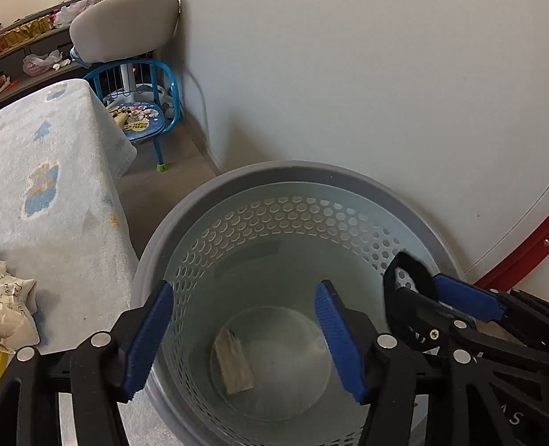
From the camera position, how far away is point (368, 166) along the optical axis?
0.358 m

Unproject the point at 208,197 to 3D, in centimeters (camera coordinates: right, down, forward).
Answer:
(-5.1, -2.0, 20.7)

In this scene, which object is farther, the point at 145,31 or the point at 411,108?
the point at 145,31

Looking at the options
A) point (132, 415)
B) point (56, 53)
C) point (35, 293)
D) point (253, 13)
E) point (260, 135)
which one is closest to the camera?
point (132, 415)

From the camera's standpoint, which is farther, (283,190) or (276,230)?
(276,230)

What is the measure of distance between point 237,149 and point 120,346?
2.230 ft

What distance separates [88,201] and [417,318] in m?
0.275

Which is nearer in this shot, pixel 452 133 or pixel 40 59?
pixel 452 133

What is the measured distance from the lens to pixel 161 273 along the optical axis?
166 millimetres

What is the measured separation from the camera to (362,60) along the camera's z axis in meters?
0.287

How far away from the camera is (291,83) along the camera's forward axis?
1.381ft

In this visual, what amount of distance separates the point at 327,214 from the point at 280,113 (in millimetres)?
281

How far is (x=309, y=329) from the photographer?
40.6 centimetres

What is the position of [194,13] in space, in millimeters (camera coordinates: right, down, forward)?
(-215, -617, 598)

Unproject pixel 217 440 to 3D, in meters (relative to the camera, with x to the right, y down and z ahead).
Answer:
(-0.026, 0.111, 0.105)

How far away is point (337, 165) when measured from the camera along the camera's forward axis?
0.409m

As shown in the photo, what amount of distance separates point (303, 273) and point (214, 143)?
2.051 feet

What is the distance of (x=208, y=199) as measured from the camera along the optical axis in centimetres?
20.9

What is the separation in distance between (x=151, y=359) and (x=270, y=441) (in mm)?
184

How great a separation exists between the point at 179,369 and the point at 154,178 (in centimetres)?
81.2

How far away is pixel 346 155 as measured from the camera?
0.386m

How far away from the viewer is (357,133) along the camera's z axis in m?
0.351

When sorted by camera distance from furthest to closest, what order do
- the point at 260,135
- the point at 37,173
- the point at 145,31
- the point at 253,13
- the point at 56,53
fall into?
the point at 56,53 → the point at 145,31 → the point at 260,135 → the point at 253,13 → the point at 37,173
